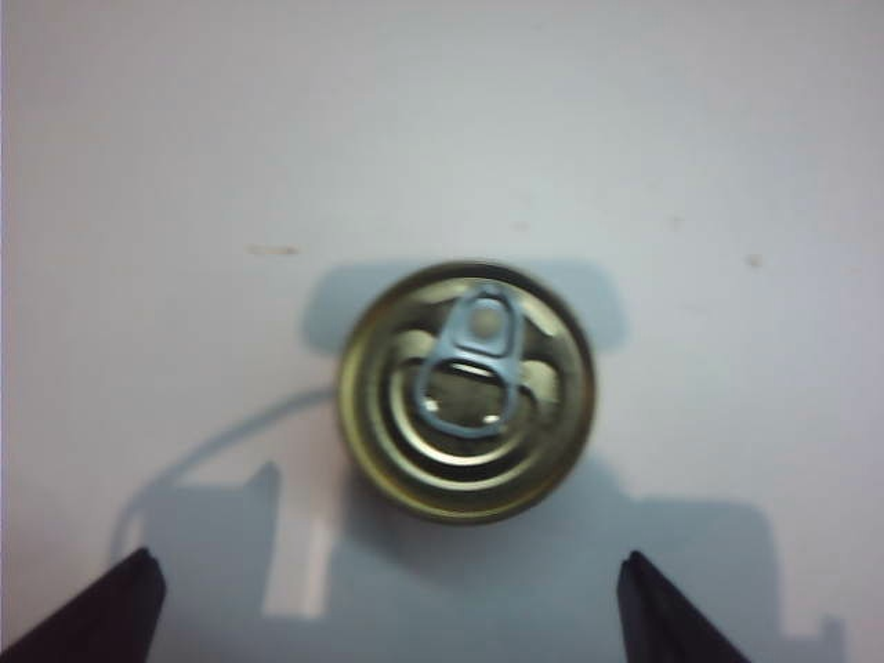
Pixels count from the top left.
To fit around the pull-tab lid @ x=467, y=394, the fingers should spread 5.3cm.
From the lens, the pull-tab lid @ x=467, y=394 is about 13.0cm away.
